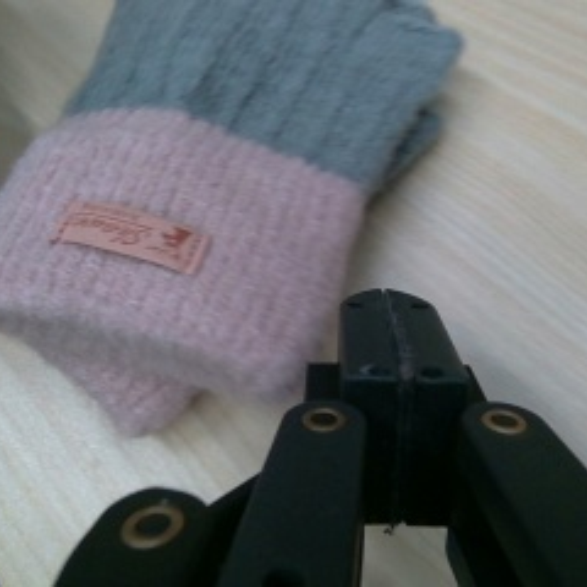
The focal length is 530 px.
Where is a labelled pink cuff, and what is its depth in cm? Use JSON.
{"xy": [167, 245], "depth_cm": 11.8}
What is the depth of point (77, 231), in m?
0.116
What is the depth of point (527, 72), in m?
0.163
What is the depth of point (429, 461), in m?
0.075
